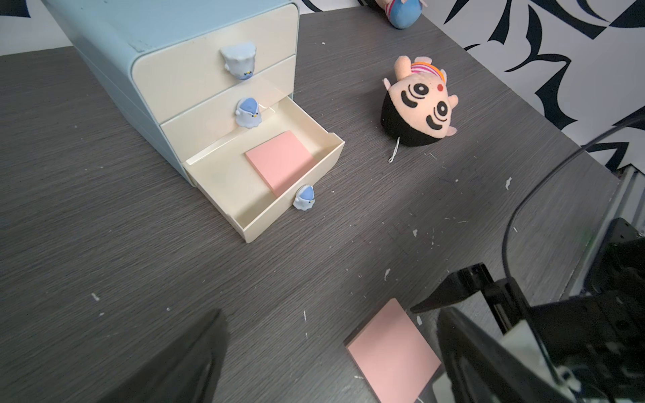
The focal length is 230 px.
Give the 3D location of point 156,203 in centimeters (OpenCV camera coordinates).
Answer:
(-20.4, 1.1, 26.8)

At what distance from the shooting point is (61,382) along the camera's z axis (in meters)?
0.188

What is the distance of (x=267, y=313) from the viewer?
24.1 centimetres

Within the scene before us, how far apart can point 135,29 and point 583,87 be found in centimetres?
83.7

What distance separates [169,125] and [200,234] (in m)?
0.120

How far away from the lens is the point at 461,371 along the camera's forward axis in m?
0.083

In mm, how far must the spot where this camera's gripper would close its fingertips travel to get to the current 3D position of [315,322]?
172

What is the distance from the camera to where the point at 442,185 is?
0.378m

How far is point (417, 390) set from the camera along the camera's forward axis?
229mm

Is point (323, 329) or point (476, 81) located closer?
point (323, 329)

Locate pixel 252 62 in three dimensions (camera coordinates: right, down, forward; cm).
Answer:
(-6.7, -10.9, 20.0)

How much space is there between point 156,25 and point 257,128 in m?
0.175

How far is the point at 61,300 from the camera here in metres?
0.211

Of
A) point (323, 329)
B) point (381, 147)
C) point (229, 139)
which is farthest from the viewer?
point (381, 147)

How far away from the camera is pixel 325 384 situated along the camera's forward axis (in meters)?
0.223

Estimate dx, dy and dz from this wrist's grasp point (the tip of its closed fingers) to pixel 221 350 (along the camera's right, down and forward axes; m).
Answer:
(-0.046, 0.013, 0.002)

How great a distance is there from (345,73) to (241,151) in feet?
0.916

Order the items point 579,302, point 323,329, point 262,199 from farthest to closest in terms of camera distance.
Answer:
point 262,199
point 323,329
point 579,302

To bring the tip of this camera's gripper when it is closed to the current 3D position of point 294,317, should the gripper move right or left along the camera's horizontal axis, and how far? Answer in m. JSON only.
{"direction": "left", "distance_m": 0.037}

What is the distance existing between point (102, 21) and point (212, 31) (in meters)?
0.069

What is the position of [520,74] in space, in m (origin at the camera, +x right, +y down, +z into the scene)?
(0.521, -0.302, 0.608)

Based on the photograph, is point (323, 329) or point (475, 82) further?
point (475, 82)

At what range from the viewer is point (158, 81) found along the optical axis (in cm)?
16.7

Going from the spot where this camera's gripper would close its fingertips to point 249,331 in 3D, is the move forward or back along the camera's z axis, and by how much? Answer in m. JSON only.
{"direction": "forward", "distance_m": 0.135}

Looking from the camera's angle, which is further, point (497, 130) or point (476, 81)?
point (476, 81)

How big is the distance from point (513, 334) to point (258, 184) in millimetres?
286

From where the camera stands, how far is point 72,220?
24.2cm
